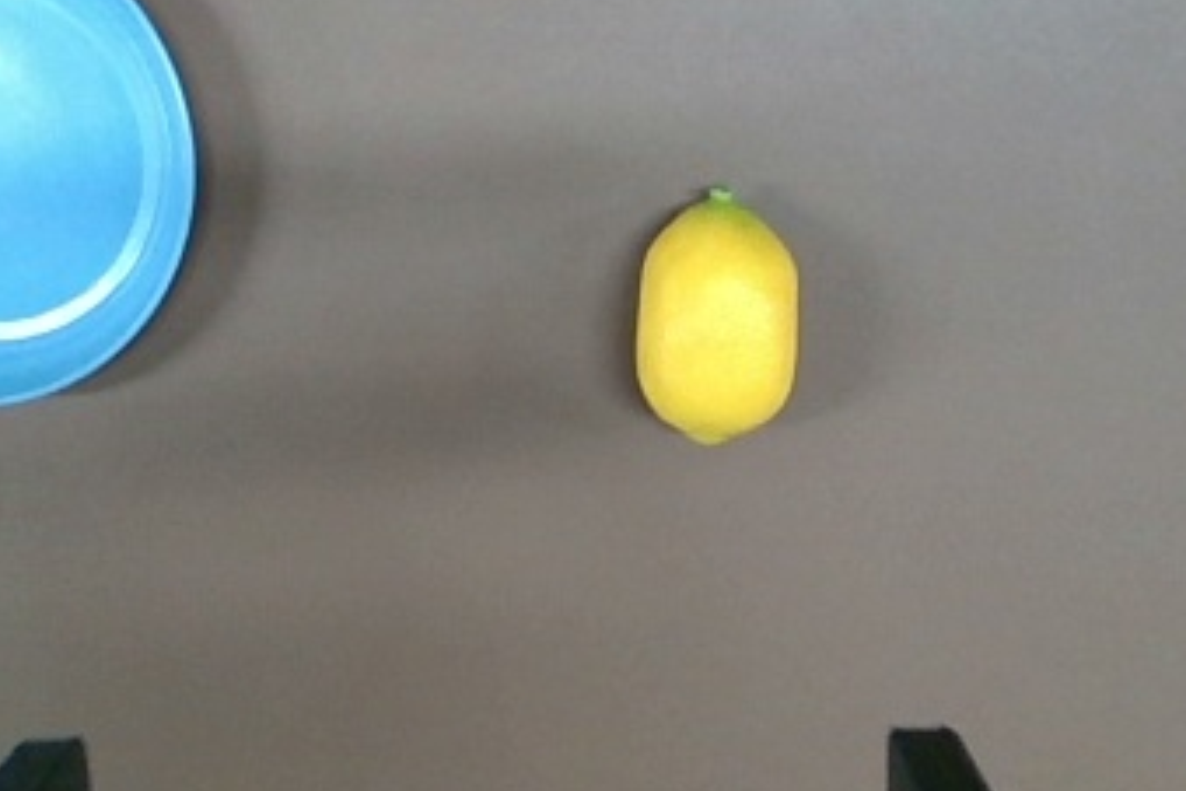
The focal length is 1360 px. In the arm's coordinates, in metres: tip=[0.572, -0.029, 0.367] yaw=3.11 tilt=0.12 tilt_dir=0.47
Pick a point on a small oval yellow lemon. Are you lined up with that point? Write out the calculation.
Small oval yellow lemon: at (715, 323)
Spot straight below the gripper: (638, 258)
Error right in the picture ≈ 0.029 m
Error up in the picture ≈ -0.017 m
Picture right, in the arm's axes = (cos(yaw), sin(yaw)) = (cos(3.11), sin(3.11)) = (-1.000, 0.032)
Picture up, in the arm's axes = (-sin(yaw), cos(yaw)) = (-0.032, -1.000)
Move = error right × picture right + error up × picture up = 0.029 × (-1.000, 0.032) + (-0.017) × (-0.032, -1.000) = (-0.028, 0.018) m
New position = tip + move = (0.572, -0.029) + (-0.028, 0.018) = (0.544, -0.011) m
Distance to move = √((-0.028)² + 0.018²) = 0.033 m
Lined up (within 0.02 m)? 0.033 ≥ 0.02, so no
